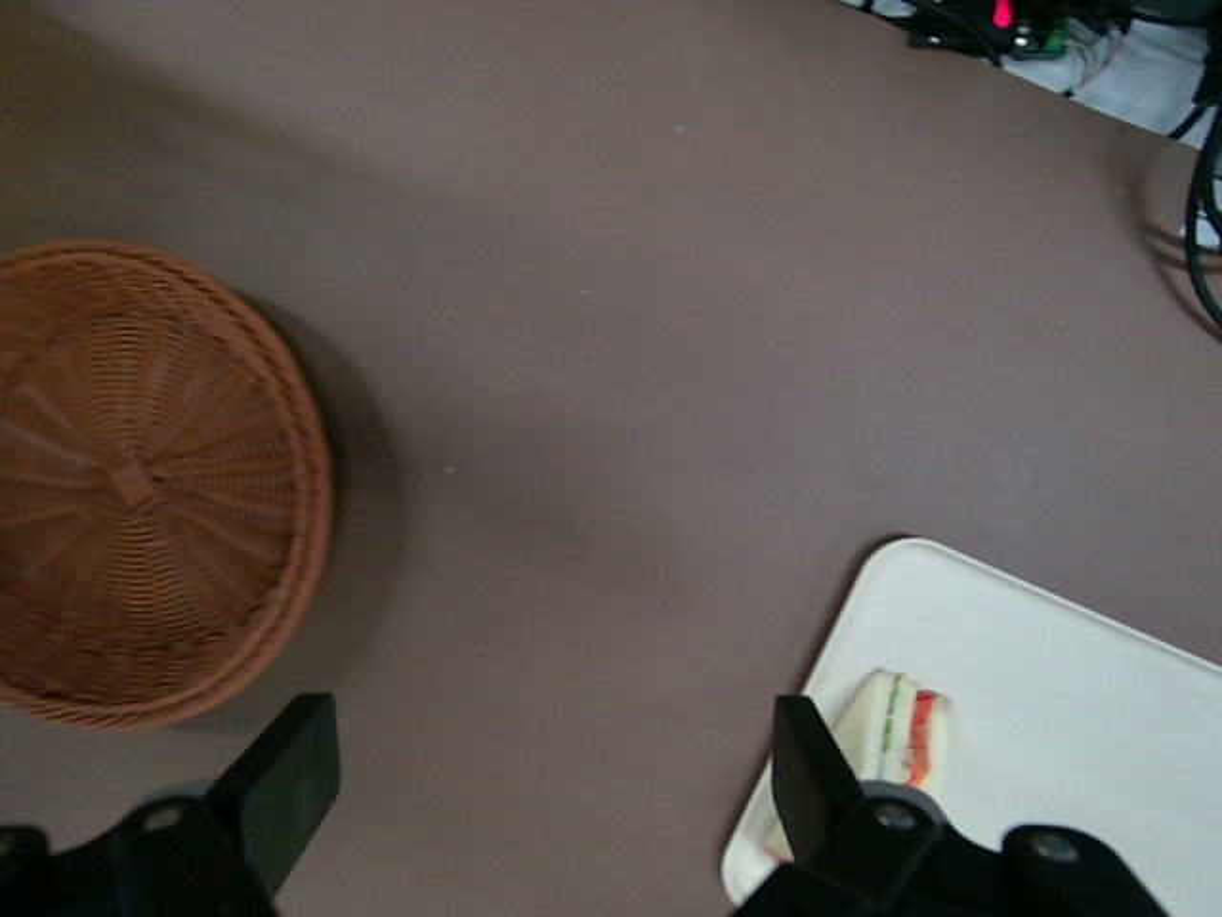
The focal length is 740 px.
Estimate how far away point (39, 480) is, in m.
0.480
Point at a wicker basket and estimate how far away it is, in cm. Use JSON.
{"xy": [167, 463], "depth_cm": 47.1}
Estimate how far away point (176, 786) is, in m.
0.504
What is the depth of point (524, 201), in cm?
46.2
